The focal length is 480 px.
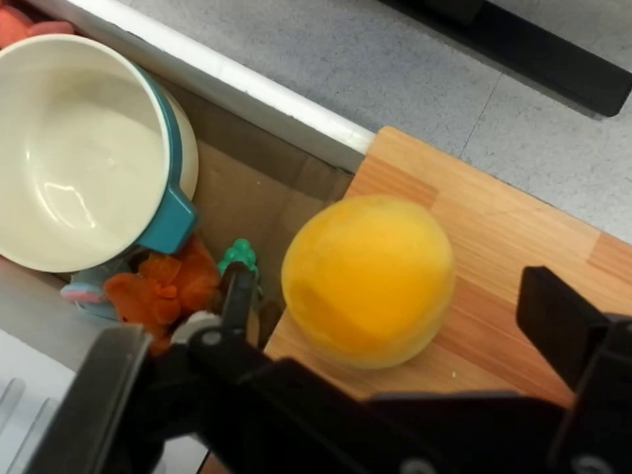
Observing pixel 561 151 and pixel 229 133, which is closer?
pixel 229 133

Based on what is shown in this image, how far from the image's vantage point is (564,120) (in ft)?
2.599

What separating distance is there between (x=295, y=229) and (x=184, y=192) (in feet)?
0.244

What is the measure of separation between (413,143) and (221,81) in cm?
9.9

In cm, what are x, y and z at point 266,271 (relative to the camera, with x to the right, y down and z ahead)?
(-3.2, 2.2, 30.5)

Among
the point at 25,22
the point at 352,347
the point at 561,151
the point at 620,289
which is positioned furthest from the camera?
the point at 561,151

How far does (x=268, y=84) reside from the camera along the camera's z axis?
9.21 inches

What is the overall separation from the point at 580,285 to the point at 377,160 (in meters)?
0.103

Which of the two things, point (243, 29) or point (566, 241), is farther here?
point (243, 29)

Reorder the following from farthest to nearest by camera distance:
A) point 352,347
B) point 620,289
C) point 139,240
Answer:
1. point 139,240
2. point 620,289
3. point 352,347

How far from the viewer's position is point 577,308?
135mm

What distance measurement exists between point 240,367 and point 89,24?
234 millimetres

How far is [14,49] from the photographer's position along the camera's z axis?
252 mm

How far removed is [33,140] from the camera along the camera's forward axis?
0.986 feet

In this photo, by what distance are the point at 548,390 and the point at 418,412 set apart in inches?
5.79

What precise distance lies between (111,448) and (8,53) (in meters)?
0.253

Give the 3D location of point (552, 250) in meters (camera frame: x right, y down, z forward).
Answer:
(0.103, 0.006, 0.211)

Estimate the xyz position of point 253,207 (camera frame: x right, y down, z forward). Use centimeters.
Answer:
(-4.0, -1.9, 30.6)

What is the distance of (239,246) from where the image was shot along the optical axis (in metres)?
0.303

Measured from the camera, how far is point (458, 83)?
2.639 feet

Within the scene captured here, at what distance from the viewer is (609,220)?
2.579 feet

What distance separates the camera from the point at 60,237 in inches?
11.70

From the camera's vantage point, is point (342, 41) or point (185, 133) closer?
point (185, 133)
